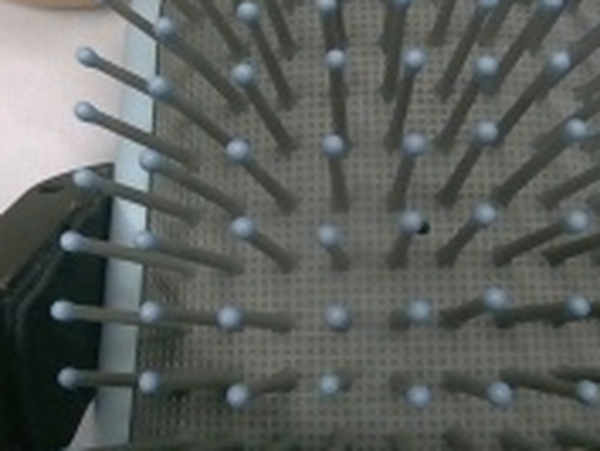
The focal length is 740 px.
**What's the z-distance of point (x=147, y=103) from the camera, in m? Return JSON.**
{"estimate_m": 0.083}

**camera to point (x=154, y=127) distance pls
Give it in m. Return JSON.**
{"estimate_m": 0.084}

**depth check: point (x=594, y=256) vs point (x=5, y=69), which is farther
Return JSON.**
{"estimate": "point (x=5, y=69)"}

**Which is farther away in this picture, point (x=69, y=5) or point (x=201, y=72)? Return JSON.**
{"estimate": "point (x=69, y=5)"}

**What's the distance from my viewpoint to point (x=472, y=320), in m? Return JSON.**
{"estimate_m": 0.076}

